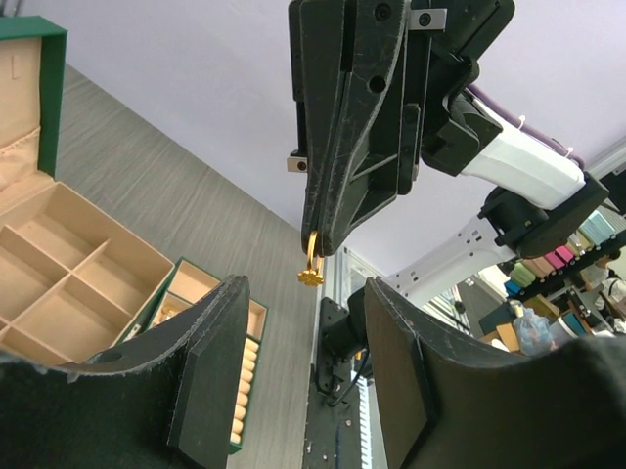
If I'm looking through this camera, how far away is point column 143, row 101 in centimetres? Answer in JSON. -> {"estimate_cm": 73.6}
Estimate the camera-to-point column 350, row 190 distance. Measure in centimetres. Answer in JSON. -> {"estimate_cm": 18.3}
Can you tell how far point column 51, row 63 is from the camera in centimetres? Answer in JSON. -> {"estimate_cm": 36.3}
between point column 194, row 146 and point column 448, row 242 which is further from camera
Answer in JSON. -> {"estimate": "point column 194, row 146"}
